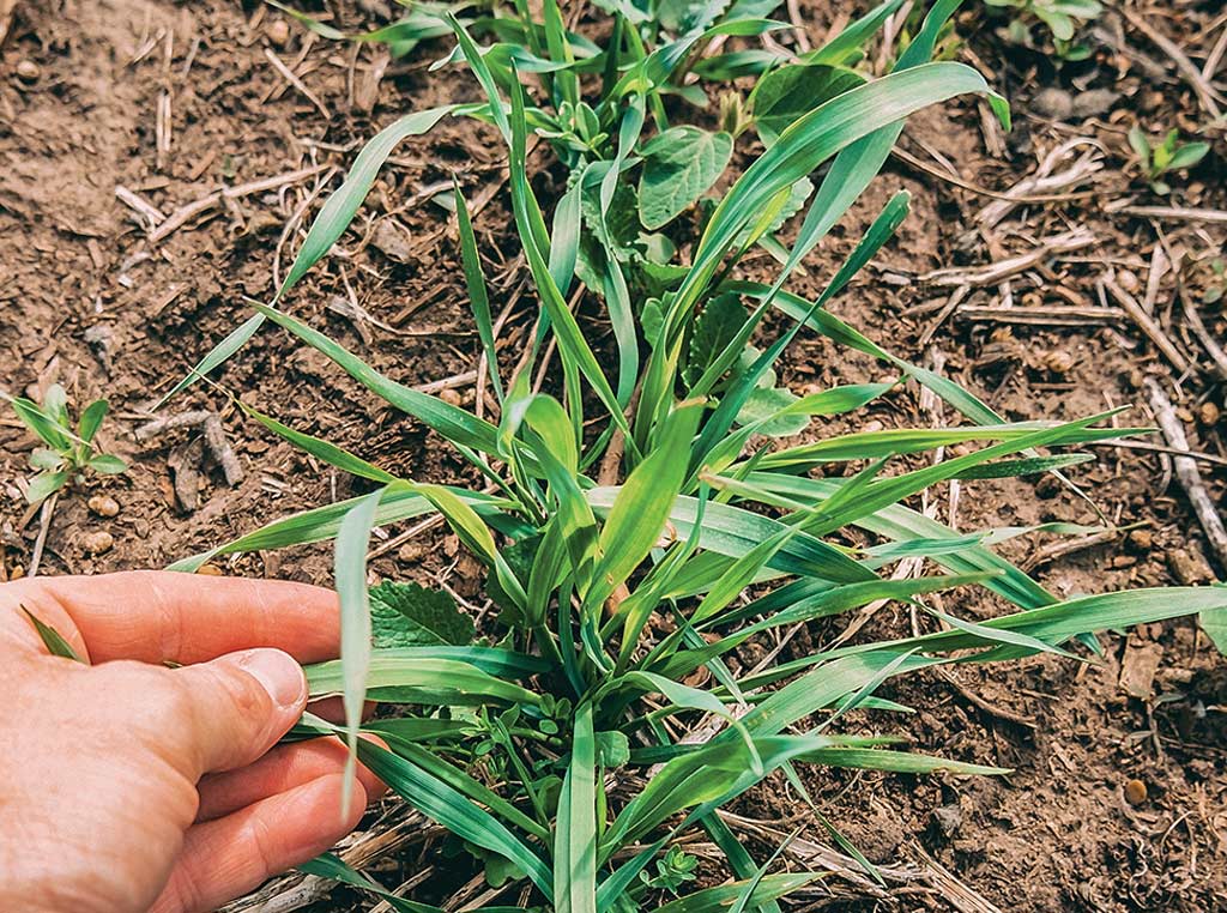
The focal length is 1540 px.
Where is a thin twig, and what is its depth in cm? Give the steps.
Position in the image: (221, 197)
Edge pixels: (150, 234), (324, 164)
Span in pixels = sqrt((324 - 150)^2 + (234 - 164)^2) = 188 px
True span ≈ 5.9 cm
Depth = focal length * true span / span in pixels = 1540 * 5.9 / 188 = 48.3 cm
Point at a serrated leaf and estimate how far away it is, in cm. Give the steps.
Position in the image: (797, 95)
Edge pixels: (755, 115), (854, 70)
Span in pixels = sqrt((854 - 755)^2 + (115 - 70)^2) = 109 px
True span ≈ 3.2 cm
Depth = focal length * true span / span in pixels = 1540 * 3.2 / 109 = 45.2 cm
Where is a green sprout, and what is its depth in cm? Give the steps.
Position in the image: (62, 443)
Edge pixels: (47, 388), (77, 483)
Span in pixels = sqrt((77 - 47)^2 + (483 - 388)^2) = 100 px
True span ≈ 2.9 cm
Depth = focal length * true span / span in pixels = 1540 * 2.9 / 100 = 44.7 cm
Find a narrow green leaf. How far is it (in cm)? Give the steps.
Position in the image: (354, 621)
Edge pixels: (344, 815), (358, 501)
Span in pixels = sqrt((358 - 344)^2 + (815 - 501)^2) = 314 px
True span ≈ 6.1 cm
Depth = focal length * true span / span in pixels = 1540 * 6.1 / 314 = 29.9 cm
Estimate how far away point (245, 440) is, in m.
0.462
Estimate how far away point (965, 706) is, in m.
0.439
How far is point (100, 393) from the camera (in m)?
0.464
